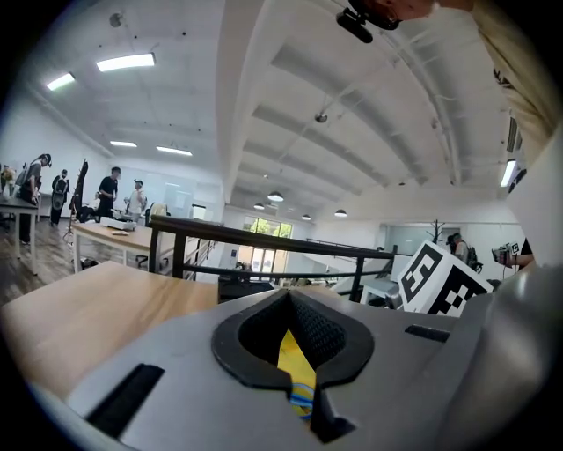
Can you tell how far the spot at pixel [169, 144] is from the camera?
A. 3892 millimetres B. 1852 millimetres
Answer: A. 3892 millimetres
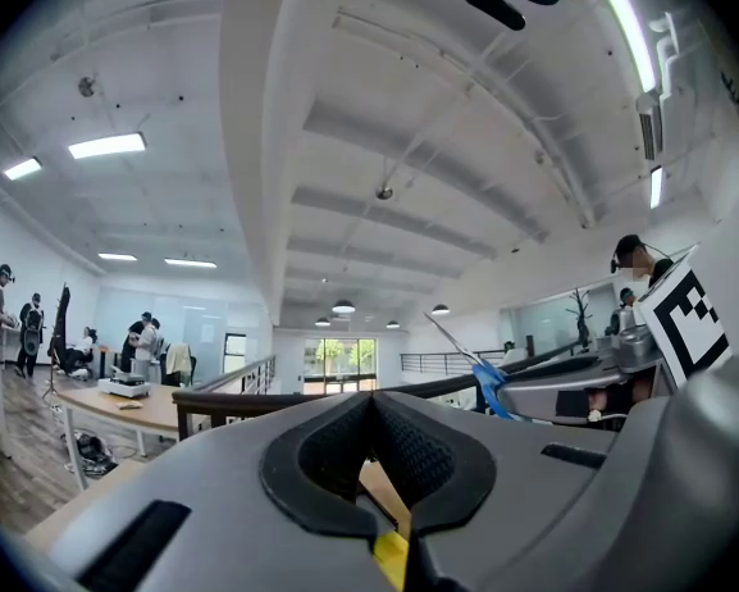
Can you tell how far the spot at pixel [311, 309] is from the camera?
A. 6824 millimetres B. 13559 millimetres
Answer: A. 6824 millimetres
